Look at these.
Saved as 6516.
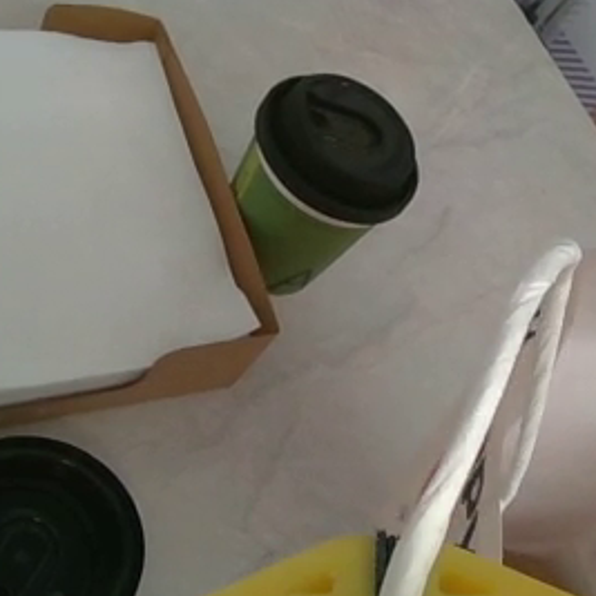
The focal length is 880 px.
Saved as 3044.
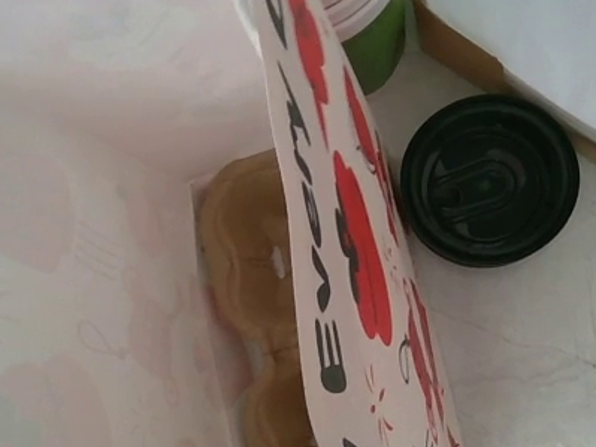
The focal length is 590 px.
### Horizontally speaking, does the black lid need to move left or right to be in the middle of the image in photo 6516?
right

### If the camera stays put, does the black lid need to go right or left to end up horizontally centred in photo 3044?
left

